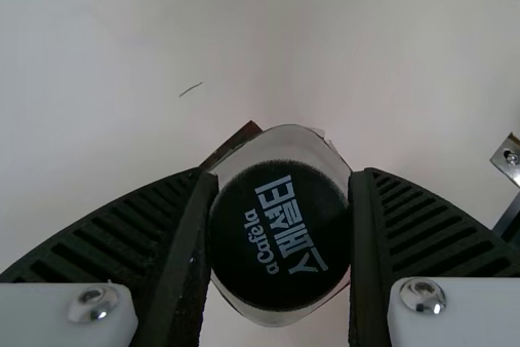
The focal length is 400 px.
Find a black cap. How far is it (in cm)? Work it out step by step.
Pixel: (278, 220)
Edges: (278, 160), (278, 310)
Apparent span = 310 − 160 = 150 px
Real span ≈ 4.1 cm
Distance = focal length × real span / apparent span = 400 × 4.1 / 150 = 10.9 cm
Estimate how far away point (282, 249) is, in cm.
10.9
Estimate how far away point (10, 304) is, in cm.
6.6
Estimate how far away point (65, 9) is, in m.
0.349
